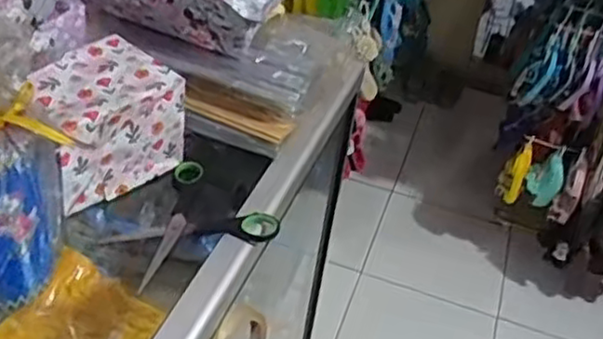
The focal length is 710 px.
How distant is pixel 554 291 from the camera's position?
1.94 meters

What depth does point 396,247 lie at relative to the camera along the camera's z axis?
208.0cm

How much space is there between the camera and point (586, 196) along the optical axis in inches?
70.55

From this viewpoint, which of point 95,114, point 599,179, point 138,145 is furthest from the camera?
point 599,179

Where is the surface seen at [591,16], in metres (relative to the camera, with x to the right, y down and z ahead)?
(0.701, -0.370, 1.694)

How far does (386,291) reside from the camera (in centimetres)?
195.0

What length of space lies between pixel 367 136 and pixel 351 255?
0.53 meters

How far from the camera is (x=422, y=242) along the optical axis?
2.12m

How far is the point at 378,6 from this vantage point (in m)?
1.97

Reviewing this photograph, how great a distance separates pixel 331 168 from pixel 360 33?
3.292 feet

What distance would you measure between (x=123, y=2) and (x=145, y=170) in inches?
7.41

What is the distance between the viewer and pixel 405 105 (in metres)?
2.56

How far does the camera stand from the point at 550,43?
1.69m

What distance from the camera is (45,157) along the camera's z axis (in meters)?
0.48

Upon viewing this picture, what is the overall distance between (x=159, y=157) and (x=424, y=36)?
2.05 metres

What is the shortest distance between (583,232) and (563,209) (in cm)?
7.9

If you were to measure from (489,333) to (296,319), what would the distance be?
0.92 m

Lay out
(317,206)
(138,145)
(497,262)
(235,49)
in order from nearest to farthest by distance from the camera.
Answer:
1. (138,145)
2. (235,49)
3. (317,206)
4. (497,262)

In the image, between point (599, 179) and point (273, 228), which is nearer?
point (273, 228)

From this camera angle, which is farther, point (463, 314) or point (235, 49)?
point (463, 314)

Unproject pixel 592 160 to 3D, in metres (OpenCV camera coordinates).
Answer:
(0.742, -0.023, 1.791)

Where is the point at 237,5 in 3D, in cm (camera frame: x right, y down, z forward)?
(-6.0, -15.4, 65.9)

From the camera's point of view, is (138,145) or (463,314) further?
(463,314)
